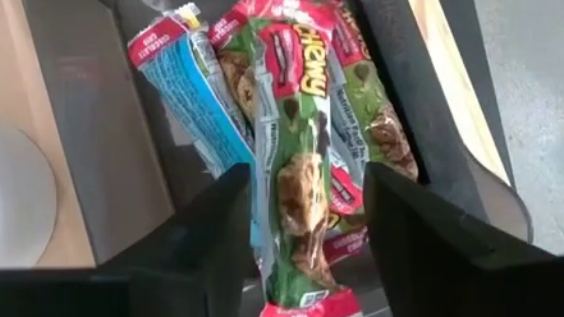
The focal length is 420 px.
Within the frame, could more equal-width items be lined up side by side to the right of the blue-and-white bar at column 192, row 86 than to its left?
yes
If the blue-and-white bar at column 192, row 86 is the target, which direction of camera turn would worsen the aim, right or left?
right
